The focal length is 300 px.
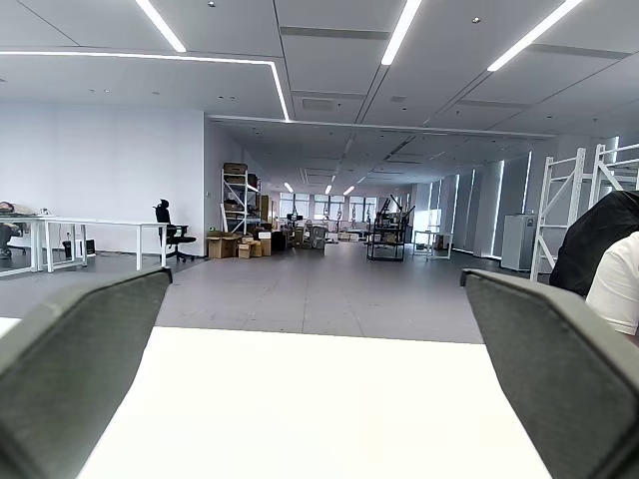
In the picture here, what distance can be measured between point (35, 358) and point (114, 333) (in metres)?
0.02

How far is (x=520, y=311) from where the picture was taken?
0.228 ft

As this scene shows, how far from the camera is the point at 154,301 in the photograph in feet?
0.29

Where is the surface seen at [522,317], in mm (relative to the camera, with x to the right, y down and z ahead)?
(47, 14, 69)

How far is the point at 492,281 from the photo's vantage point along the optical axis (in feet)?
0.26

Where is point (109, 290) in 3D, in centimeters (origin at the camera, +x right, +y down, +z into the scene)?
(-4.7, 0.8, 6.8)

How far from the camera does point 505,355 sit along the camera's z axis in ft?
0.25

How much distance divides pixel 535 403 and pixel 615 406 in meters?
0.02

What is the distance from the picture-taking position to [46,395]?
5.0cm

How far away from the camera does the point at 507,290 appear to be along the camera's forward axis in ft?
0.24

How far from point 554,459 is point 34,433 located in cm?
9.6

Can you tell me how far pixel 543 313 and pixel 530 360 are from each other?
0.040 ft

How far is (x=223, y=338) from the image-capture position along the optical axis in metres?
0.40

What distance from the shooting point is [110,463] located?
0.626 ft

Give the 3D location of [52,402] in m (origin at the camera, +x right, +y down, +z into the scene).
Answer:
(-0.046, 0.025, 0.051)

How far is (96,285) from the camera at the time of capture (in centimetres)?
6.5
